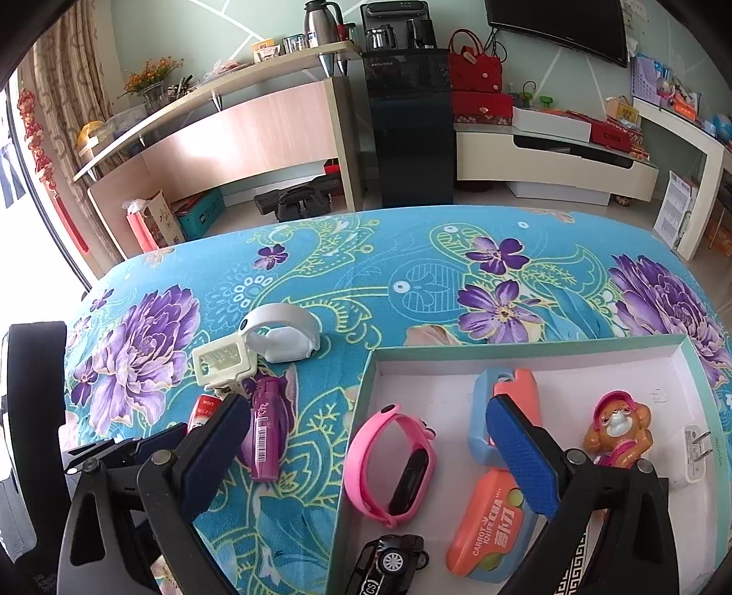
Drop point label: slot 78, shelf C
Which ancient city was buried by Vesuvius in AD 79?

Pompeii was buried by the eruption of Vesuvius.

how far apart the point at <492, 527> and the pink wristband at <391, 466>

Roughly 7.2 cm.

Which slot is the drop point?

Slot 78

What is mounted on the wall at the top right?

It is a black flat screen, like a TV.

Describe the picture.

Robot grippers reach over a blue floral-covered table holding a shallow tray and several small items, with a living room behind.

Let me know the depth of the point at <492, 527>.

Roughly 9.8 cm.

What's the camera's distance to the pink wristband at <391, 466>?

Roughly 15.1 cm.

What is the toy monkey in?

The toy monkey is in the shallow box with the mint-green edge.

